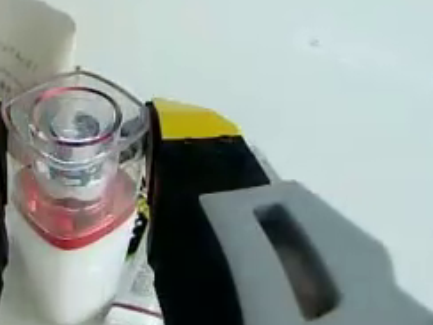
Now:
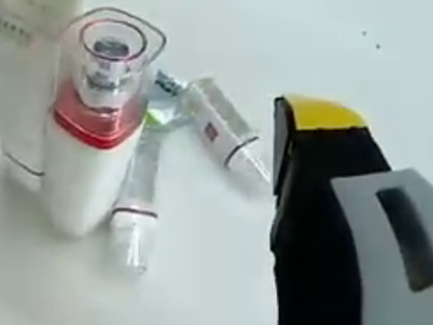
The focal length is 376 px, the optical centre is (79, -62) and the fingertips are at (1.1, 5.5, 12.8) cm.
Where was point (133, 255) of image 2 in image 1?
out of view
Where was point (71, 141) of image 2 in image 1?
[38, 239]
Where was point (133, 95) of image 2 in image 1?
[112, 181]
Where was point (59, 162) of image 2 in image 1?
[35, 256]
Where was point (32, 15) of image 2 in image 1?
[18, 69]
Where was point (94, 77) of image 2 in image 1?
[54, 166]
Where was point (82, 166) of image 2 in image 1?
[57, 262]
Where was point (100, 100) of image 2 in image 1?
[67, 191]
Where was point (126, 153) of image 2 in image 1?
[118, 244]
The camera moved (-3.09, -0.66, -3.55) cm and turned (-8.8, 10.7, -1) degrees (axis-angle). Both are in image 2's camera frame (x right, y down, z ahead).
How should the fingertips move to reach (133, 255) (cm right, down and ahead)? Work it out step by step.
Match in image 1: out of view, so can't triangulate
Depth by eye ≈ 18.0 cm
Right of the camera ≈ 3.6 cm
Down from the camera ≈ 20.8 cm
Offset = (right, down, depth) - fingertips = (3.6, 20.8, 18.0) - (1.1, 5.5, 12.8) = (2.5, 15.3, 5.2) cm
If I closed now, would that point be between the fingertips? no
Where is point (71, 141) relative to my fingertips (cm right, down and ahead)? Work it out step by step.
Match in image 1: (38, 239)
Lens distortion: significant, but it mostly cancels in the depth
With the camera's turn undone = (38, 239) rotated by (8.8, -10.7, 1) degrees = (-32, 162)
Disparity in x = -32 - 71 = -103 px
Pixels from centre = -32 - 79 = -111 px
Depth = (focal length * move right - pixels from centre * move ahead) / disparity = (376 * (-3.09) - (-111) * (-3.55)) / (-103) = (-1161.84 - 394.05) / (-103) = -1555.89 / (-103) = 15.1 cm
Right of the camera ≈ -0.3 cm
Down from the camera ≈ 9.1 cm
Offset = (right, down, depth) - fingertips = (-0.3, 9.1, 15.1) - (1.1, 5.5, 12.8) = (-1.4, 3.6, 2.3) cm
If I closed now, would that point be between the fingertips? no
